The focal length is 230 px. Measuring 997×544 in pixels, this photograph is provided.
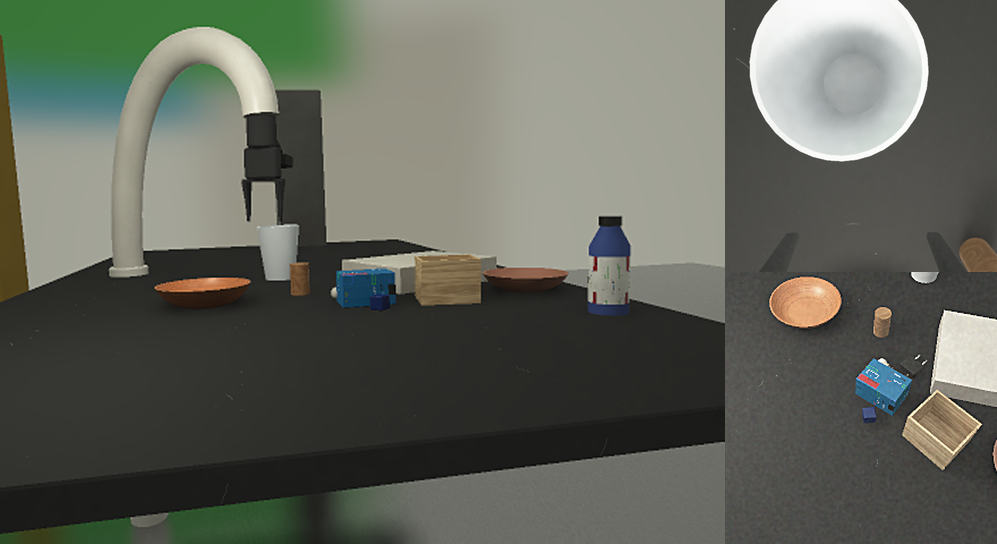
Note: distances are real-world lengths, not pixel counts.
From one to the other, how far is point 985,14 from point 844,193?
8.80 inches

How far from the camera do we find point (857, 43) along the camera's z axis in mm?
193

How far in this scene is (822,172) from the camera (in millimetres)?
249

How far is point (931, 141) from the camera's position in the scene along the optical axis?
23.9 centimetres

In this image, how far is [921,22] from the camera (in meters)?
0.220

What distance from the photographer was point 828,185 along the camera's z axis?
0.251m

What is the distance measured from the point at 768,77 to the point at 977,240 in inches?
10.15

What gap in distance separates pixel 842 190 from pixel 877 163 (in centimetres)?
4.9

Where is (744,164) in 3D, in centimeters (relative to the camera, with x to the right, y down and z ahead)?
(-12.4, 3.0, 25.0)

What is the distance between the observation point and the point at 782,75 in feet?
0.484

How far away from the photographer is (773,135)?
9.59 inches

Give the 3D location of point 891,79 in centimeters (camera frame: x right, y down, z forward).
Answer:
(2.5, -4.5, 18.6)

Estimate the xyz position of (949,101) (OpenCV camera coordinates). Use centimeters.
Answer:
(8.8, -3.5, 23.1)

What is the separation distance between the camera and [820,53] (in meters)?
0.190

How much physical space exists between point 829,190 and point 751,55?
0.548ft

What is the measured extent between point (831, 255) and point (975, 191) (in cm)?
17.3

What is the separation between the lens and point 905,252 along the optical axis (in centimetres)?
26.1
